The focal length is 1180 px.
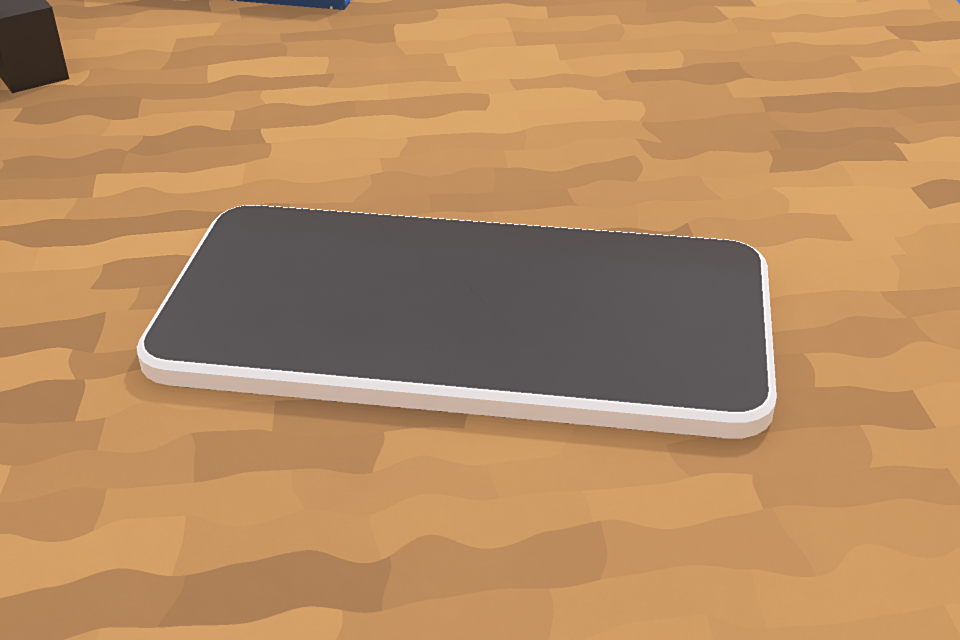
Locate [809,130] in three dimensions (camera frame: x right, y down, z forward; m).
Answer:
(0.112, -0.065, 0.400)

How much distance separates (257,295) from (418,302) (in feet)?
0.14

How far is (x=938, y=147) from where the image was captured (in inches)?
15.36

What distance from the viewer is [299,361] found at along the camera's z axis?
29.1 cm

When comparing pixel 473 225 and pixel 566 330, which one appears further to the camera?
pixel 473 225

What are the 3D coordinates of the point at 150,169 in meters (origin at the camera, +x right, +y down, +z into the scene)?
(-0.108, -0.049, 0.384)

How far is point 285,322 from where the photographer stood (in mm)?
304

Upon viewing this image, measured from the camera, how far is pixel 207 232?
33.9 centimetres

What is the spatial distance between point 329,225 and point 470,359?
0.07m

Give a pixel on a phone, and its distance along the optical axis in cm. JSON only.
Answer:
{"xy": [473, 320], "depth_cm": 30.4}

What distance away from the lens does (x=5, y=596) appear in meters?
0.24

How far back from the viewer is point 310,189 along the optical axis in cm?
37.3

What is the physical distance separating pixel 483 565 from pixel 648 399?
59mm

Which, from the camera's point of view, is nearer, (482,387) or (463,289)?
(482,387)

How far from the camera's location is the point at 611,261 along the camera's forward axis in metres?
0.33

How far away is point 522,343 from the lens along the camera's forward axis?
29.6 cm

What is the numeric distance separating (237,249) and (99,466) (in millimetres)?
81

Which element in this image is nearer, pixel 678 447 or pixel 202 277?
pixel 678 447
